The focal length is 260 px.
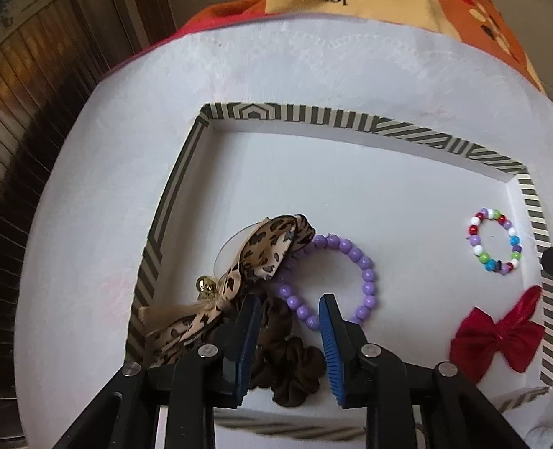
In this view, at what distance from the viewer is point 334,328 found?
0.088 meters

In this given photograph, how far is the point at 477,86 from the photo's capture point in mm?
207

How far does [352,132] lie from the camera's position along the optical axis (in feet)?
0.674

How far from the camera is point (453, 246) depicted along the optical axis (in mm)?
174

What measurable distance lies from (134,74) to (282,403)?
0.367m

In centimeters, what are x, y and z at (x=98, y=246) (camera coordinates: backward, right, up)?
(-18.8, -15.8, -1.7)

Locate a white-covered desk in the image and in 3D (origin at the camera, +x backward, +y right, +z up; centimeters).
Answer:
(124, 131), at (-23.3, -16.7, 10.2)

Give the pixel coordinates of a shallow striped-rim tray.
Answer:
[536,202]

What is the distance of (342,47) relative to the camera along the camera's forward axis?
0.220 m

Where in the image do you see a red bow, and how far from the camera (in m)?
(500, 334), 0.123 m

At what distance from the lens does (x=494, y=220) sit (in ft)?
0.597

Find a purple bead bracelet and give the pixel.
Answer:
(358, 274)

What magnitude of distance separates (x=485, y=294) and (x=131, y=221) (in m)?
0.306

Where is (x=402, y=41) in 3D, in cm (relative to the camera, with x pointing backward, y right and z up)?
(-21.2, 13.8, 21.1)

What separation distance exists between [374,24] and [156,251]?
32.1 centimetres

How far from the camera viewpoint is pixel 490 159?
0.597ft

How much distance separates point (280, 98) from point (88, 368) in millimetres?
291

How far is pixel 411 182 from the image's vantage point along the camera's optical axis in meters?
0.199

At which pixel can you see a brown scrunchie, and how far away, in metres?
[287,368], 0.131 metres

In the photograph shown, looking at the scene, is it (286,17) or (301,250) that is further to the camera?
(286,17)

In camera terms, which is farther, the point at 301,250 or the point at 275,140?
the point at 275,140
